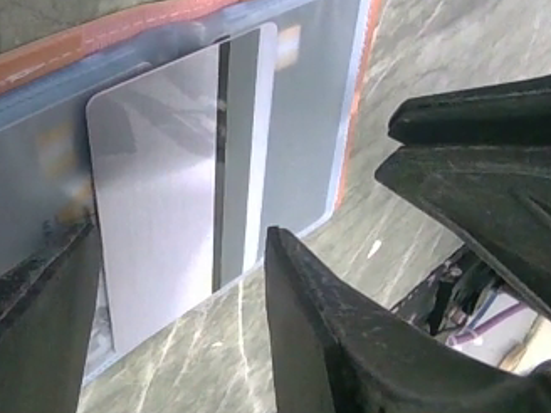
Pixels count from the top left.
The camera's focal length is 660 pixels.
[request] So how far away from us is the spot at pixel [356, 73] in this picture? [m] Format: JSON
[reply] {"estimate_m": 0.203}
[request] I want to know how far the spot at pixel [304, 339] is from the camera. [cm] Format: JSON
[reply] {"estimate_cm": 9.2}
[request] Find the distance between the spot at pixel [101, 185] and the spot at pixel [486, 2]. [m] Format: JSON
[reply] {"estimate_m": 0.196}
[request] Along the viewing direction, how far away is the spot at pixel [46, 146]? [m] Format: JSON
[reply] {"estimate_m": 0.126}
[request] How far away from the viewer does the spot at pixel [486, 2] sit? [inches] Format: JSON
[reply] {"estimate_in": 10.7}
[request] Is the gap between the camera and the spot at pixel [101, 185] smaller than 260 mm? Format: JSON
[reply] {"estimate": true}
